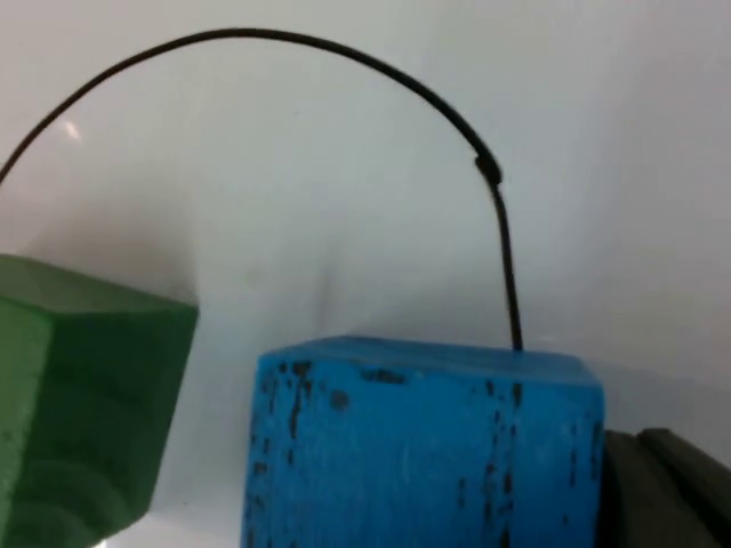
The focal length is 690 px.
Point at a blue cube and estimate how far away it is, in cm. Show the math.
Location: (390, 444)
Edge pixels: (250, 442), (602, 442)
Size in the image = 602 - 250 = 352 px
Real size ≈ 4.9 cm
Distance = focal length × real size / size in the image = 690 × 4.9 / 352 = 9.6 cm
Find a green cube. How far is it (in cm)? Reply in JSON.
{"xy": [95, 351], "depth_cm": 12.2}
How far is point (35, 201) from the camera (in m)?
0.17
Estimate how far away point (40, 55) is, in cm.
17.0
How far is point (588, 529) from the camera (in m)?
0.09
